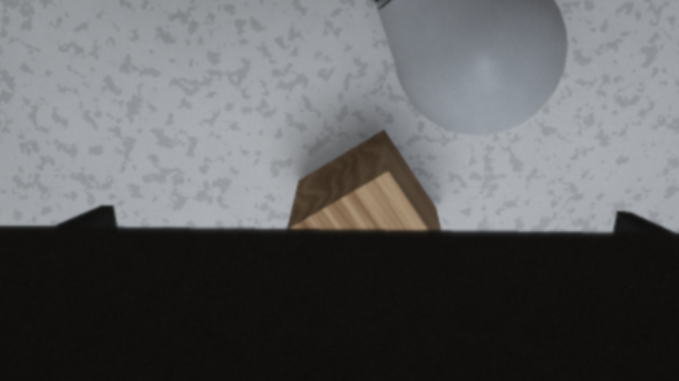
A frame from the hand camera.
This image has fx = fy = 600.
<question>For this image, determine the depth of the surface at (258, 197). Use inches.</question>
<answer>9.5 in</answer>
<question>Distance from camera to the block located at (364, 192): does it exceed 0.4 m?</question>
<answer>nope</answer>
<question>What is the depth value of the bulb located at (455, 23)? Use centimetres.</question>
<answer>16.2 cm</answer>
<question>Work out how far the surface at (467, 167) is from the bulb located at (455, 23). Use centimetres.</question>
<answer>8.1 cm</answer>
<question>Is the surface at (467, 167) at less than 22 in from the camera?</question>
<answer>yep</answer>
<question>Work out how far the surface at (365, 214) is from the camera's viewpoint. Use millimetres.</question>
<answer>198 mm</answer>
